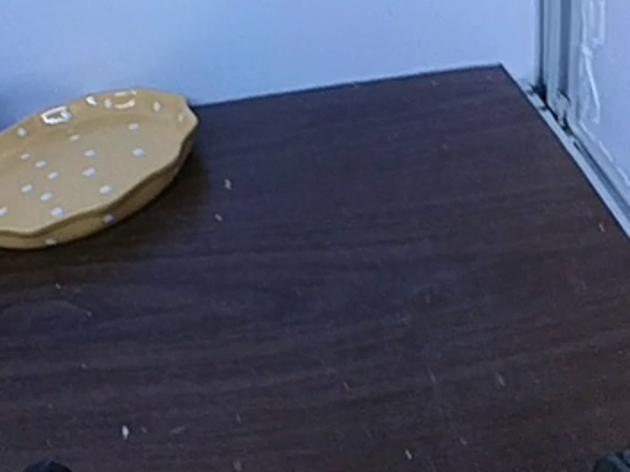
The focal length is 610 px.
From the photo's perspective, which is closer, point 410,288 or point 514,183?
point 410,288

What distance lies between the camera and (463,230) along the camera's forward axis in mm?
317

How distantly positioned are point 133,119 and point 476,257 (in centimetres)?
29.4

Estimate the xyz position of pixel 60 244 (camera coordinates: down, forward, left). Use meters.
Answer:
(0.008, 0.357, 0.159)

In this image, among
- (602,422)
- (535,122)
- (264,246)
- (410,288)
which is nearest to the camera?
(602,422)

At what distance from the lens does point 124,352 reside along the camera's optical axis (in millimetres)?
279

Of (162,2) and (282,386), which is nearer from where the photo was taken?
(282,386)

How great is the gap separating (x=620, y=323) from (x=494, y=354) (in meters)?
0.060

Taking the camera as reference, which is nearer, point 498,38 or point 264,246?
point 264,246

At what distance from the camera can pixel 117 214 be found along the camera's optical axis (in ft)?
1.179

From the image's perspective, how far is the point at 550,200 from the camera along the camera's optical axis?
0.326 meters

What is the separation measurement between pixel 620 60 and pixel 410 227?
0.203 meters

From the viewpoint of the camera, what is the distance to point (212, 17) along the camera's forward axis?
451 millimetres

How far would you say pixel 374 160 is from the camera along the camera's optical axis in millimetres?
386

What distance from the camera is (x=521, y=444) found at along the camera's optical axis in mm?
211

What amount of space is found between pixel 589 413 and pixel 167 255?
23.2 centimetres

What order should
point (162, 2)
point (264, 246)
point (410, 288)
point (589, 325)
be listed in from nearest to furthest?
point (589, 325) → point (410, 288) → point (264, 246) → point (162, 2)

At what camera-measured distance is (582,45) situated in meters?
0.424

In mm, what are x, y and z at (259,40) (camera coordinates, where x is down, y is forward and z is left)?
(-155, 464, 45)

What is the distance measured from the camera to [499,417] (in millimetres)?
223

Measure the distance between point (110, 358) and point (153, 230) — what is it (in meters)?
0.101

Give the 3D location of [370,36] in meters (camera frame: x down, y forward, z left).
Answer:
(-0.158, 0.466, -0.044)

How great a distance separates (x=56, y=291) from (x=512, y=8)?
39.7cm
